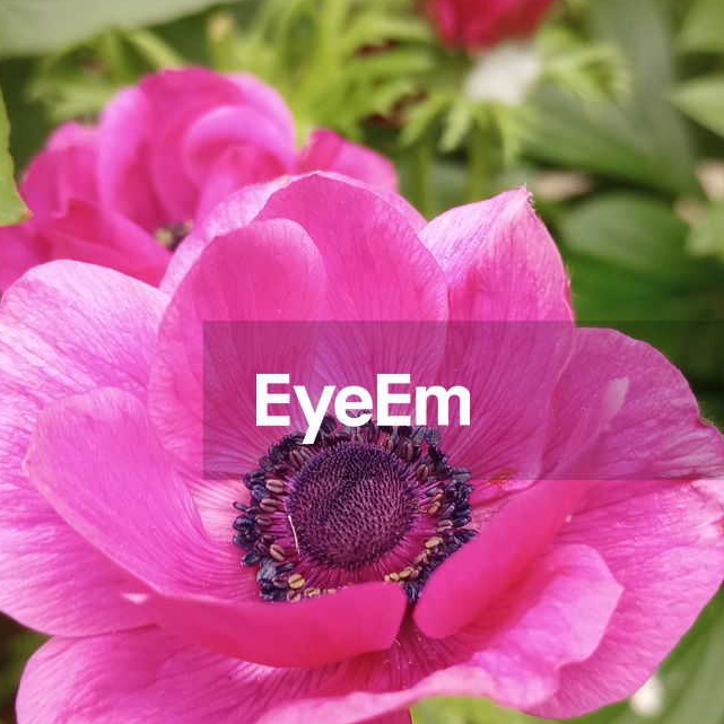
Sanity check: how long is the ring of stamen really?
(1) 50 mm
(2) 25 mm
2
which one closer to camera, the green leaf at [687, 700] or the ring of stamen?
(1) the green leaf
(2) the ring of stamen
2
